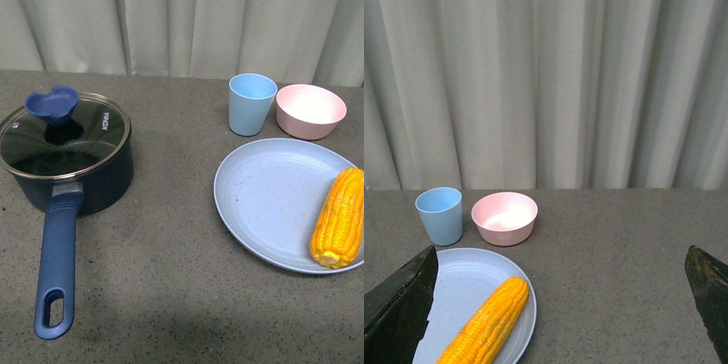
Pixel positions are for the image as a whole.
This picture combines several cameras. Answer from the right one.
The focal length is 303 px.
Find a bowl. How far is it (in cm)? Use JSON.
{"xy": [504, 217], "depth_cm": 60.7}
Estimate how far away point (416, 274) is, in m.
0.082
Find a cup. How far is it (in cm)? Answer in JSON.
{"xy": [438, 216], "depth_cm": 50.0}
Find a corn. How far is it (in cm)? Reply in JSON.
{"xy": [487, 322], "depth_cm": 34.8}
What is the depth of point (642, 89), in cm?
60.2
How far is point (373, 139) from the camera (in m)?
0.629
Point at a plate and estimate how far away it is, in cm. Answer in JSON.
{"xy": [458, 281], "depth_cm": 45.9}
